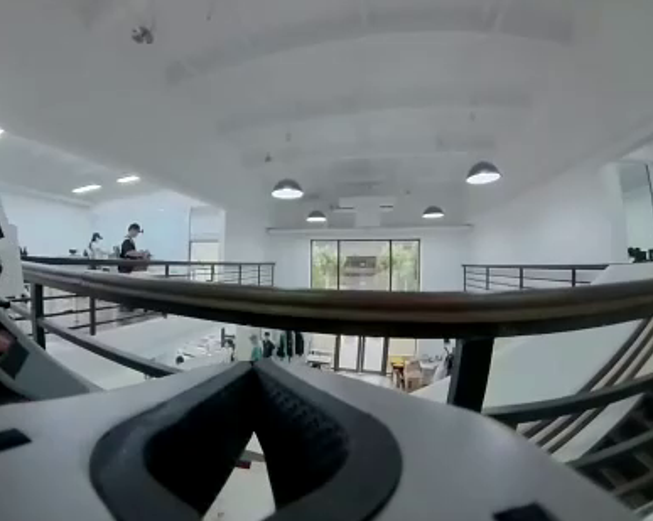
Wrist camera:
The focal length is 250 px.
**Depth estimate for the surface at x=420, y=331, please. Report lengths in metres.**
Maybe 0.43 metres.

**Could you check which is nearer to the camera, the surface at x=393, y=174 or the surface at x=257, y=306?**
It looks like the surface at x=257, y=306 is nearer.

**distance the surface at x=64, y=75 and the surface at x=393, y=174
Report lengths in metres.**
Best guess: 6.24 metres.

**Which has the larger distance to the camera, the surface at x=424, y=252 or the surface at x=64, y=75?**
The surface at x=424, y=252, I'd say.

